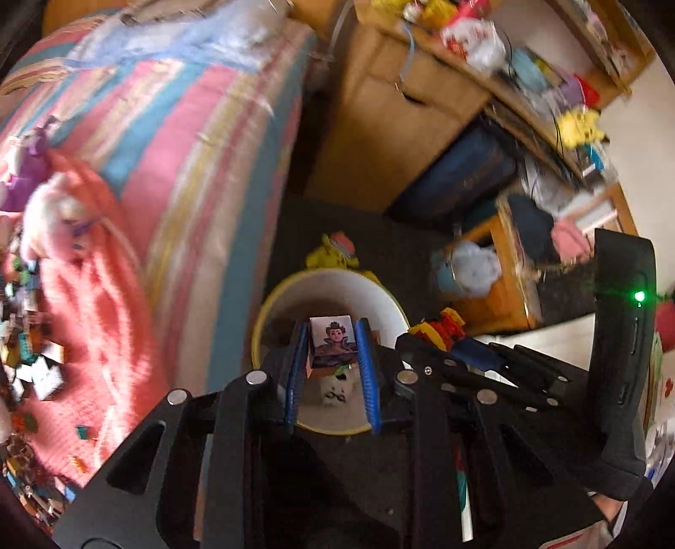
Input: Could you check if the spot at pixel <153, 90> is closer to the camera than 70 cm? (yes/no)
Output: yes
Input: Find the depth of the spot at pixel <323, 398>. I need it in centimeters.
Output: 44.1
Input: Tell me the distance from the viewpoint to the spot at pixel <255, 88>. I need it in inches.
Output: 15.5
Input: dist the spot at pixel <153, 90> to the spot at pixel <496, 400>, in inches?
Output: 24.4
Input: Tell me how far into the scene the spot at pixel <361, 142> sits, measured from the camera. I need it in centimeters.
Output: 73.0
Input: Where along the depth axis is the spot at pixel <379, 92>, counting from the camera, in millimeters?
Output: 556
